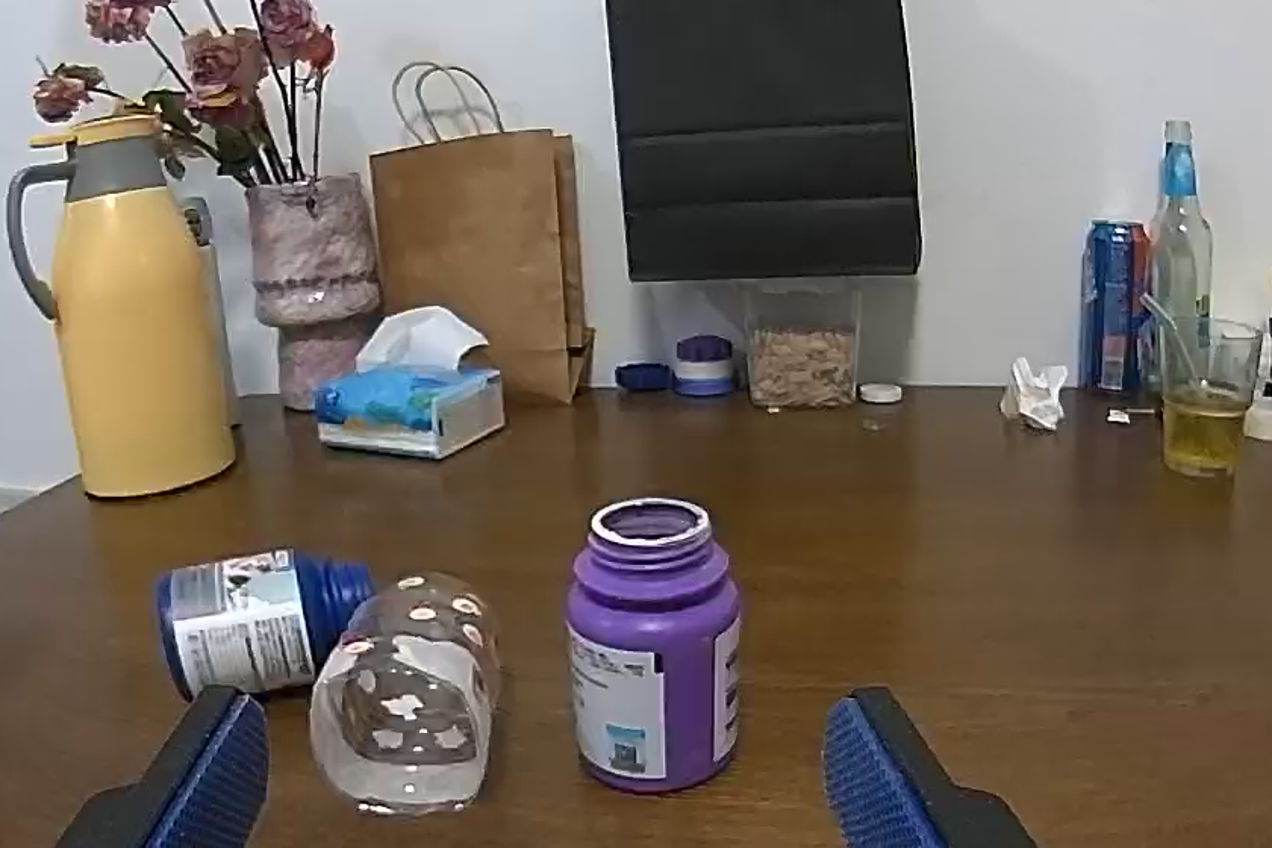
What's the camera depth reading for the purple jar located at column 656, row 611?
The depth is 31.1 centimeters.
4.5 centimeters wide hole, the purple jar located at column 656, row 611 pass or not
No.
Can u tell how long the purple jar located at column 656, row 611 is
About 10.8 centimeters.
